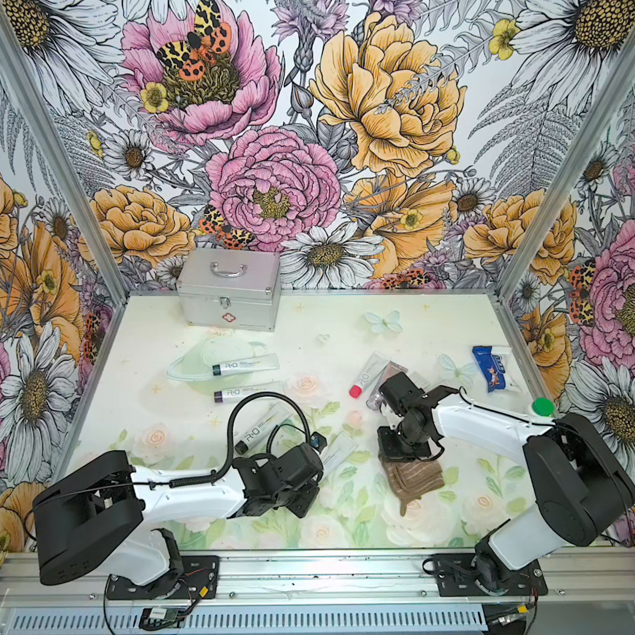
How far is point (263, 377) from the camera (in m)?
1.05
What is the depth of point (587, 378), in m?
0.93
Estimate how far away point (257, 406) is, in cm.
97.2
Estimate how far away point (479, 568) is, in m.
0.68
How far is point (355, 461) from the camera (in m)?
0.90
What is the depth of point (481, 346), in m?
1.07
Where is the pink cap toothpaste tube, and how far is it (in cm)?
(377, 363), 106.6 cm
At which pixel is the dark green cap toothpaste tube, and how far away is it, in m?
(254, 364), 1.054 m
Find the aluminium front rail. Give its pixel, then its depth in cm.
(634, 600), 73.6 cm
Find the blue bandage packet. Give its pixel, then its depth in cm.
(493, 369), 101.9 cm
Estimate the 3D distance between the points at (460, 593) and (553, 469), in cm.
42.9
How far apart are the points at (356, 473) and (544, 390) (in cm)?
58.6
